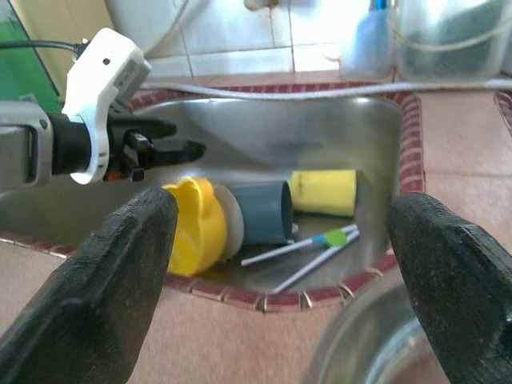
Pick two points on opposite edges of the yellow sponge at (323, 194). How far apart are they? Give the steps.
True size ≈ 6.2 cm
Endpoints: (323, 170), (323, 213)
Apparent size = 213 − 170 = 43 px
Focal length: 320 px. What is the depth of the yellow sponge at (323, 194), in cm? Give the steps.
Distance = focal length × true size / apparent size = 320 × 6.2 / 43 = 46.1 cm
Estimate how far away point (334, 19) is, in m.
0.439
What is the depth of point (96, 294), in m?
0.056
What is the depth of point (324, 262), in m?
0.377
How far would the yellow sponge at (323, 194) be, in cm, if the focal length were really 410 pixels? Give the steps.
Distance = focal length × true size / apparent size = 410 × 6.2 / 43 = 59.1 cm
